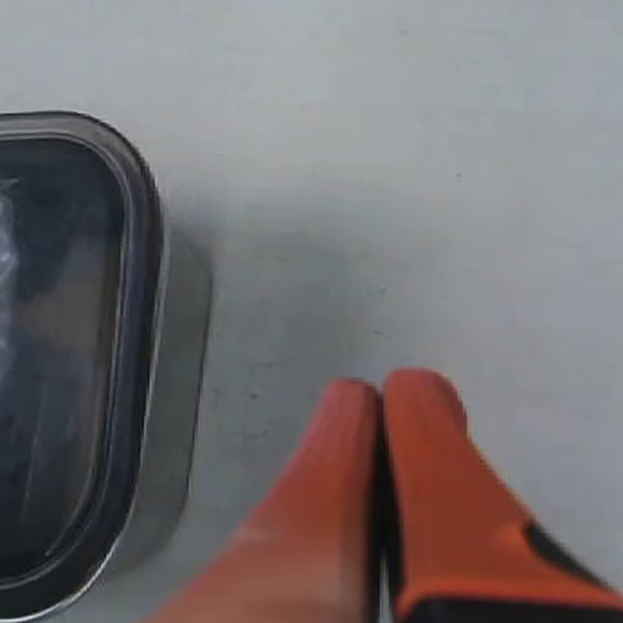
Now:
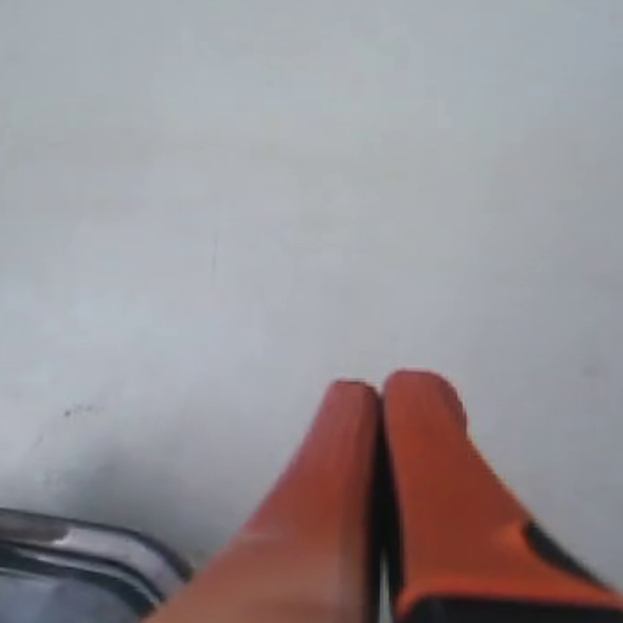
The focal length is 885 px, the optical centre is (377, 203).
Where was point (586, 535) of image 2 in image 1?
[420, 149]
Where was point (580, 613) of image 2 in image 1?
on the gripper
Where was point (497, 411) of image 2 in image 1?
[353, 80]
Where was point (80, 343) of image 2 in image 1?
out of view
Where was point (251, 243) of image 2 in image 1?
out of view
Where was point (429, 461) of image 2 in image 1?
on the gripper
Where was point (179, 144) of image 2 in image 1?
out of view
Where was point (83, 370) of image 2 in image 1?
out of view
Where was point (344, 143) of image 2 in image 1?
out of view
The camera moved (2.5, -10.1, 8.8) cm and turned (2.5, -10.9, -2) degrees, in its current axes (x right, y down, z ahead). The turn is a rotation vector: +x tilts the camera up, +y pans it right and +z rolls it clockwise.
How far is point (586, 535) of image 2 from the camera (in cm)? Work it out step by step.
Same point in image 1: (420, 149)
Lens distortion: small
Without the rotation = (420, 149) rotated by (-2.5, 10.9, 2) degrees = (593, 191)
Disparity in y = 191 − 535 = -344 px
Pixels from centre = 191 − 203 = -12 px
Depth = (focal length × move down − pixels from centre × move ahead) ÷ disparity = (885 × (-10.1) − (-12) × 8.8) ÷ (-344) = (-8938.5 − (-105.6)) ÷ (-344) = -8832.9 ÷ (-344) = 25.7 cm
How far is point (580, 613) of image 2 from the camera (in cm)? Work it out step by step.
Same point in image 1: it moves with the camera, so can't triangulate
Depth by eye ≈ 6.6 cm
